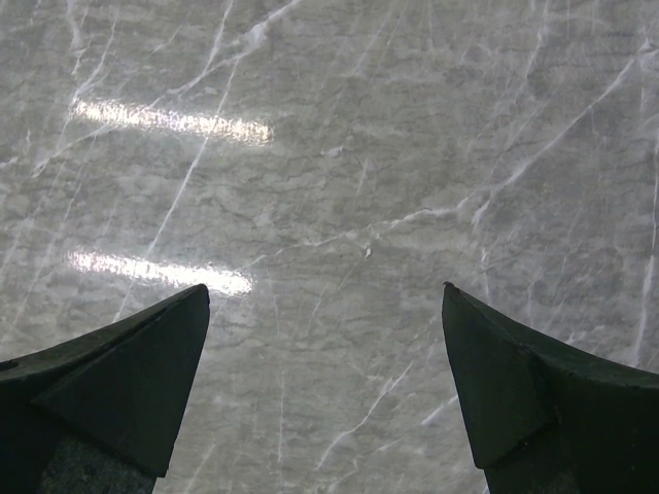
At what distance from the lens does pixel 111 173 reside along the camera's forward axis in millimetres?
324

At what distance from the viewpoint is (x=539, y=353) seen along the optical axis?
0.085 metres

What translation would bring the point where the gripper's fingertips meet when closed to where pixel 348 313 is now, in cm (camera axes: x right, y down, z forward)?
(1.4, 3.8, 18.4)

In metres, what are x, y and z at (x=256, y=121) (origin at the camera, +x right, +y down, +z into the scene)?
(-0.062, -0.095, 0.312)

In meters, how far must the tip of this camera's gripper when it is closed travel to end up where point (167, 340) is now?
0.056

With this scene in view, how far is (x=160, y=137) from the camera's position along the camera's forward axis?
31.8 cm

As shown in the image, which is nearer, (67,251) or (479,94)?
(479,94)

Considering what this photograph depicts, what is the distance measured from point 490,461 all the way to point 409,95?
26.3cm

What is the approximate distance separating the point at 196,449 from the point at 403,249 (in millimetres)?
257

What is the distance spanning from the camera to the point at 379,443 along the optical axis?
35.2 centimetres

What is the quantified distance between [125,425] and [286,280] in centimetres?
24.0

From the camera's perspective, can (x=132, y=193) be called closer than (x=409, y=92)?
No

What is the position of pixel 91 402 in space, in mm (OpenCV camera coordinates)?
(-49, 31, 80)

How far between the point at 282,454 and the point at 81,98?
341mm

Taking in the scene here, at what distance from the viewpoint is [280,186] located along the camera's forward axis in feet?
1.048

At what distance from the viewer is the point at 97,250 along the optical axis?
13.21 inches

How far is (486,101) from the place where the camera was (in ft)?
0.989

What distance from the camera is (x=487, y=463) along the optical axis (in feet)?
0.342

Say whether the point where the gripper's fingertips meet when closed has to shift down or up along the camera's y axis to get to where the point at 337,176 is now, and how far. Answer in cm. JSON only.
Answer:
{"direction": "up", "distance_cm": 7.2}

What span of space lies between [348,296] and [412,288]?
0.052 metres

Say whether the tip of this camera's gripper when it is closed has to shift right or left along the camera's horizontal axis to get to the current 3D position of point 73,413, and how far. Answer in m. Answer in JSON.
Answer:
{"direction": "left", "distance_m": 0.044}

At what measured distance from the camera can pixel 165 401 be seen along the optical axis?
113 mm

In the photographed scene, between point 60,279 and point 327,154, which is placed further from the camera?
point 60,279

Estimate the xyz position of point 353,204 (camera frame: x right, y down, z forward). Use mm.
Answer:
(13, -32, 319)
